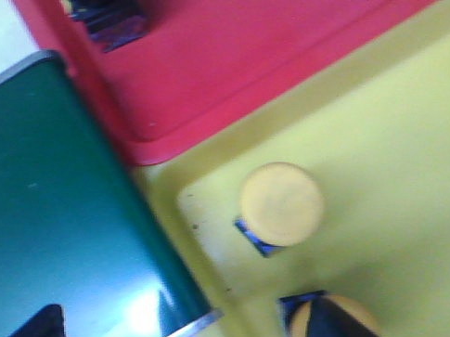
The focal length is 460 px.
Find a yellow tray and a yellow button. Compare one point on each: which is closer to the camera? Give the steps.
Yellow tray: at (392, 157), depth: about 27.7 cm
Yellow button: at (281, 204), depth: about 20.5 cm
Depths: 20.5 < 27.7
Closer to the camera: yellow button
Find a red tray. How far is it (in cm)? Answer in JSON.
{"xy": [216, 65], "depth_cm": 29.7}
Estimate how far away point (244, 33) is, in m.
0.30
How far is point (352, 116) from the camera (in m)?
0.28
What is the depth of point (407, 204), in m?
0.27
